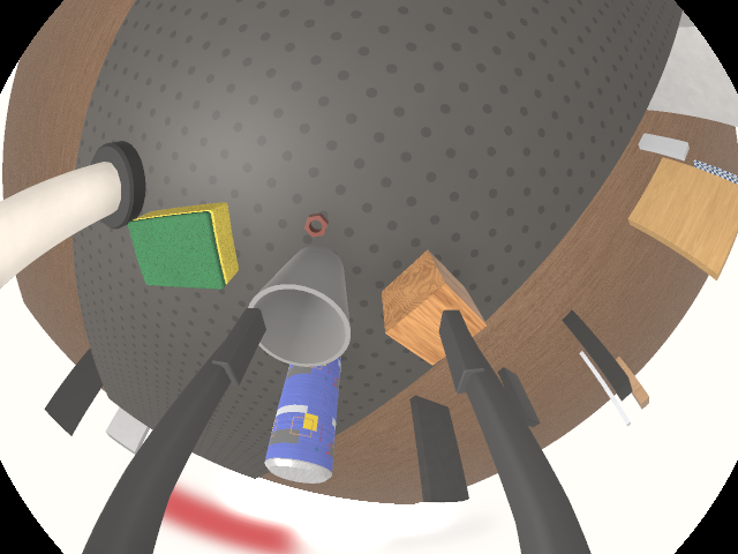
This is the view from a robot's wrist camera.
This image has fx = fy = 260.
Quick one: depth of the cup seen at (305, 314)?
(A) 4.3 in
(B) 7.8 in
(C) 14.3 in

B

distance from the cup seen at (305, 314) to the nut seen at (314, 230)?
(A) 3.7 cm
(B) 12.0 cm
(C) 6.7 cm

C

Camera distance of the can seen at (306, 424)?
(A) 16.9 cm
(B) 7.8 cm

A

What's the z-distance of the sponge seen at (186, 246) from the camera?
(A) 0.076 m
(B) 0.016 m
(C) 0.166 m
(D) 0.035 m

C

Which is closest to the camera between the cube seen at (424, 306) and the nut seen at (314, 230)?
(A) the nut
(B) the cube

B

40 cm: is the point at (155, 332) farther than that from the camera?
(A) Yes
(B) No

B

